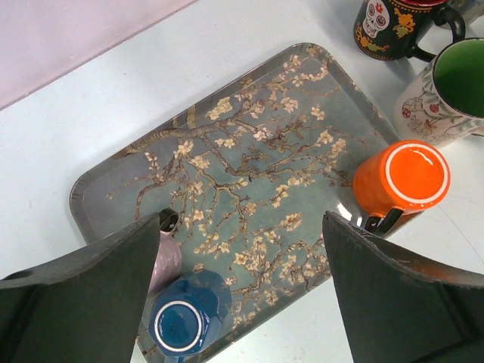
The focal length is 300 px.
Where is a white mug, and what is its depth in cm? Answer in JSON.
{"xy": [439, 109], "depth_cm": 33.9}
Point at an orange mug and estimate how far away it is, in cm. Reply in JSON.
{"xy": [404, 179], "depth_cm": 33.3}
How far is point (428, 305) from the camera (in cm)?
6.5
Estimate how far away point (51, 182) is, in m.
0.446
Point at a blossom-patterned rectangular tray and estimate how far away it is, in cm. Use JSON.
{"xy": [251, 165], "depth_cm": 42.8}
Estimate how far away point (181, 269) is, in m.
0.405
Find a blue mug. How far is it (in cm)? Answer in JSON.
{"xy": [190, 311], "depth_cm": 28.6}
